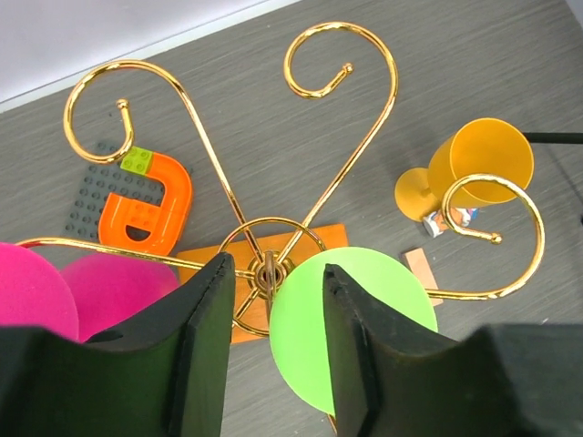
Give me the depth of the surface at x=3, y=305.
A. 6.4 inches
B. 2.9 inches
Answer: A. 6.4 inches
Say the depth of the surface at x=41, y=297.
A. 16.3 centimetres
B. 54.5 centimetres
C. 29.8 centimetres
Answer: A. 16.3 centimetres
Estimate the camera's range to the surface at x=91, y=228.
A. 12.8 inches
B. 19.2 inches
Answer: B. 19.2 inches
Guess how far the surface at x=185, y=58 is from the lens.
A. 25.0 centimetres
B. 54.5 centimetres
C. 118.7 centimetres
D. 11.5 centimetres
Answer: B. 54.5 centimetres
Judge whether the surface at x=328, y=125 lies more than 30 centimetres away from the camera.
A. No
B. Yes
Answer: B. Yes
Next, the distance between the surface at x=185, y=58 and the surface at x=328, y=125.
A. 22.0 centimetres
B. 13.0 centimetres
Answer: A. 22.0 centimetres
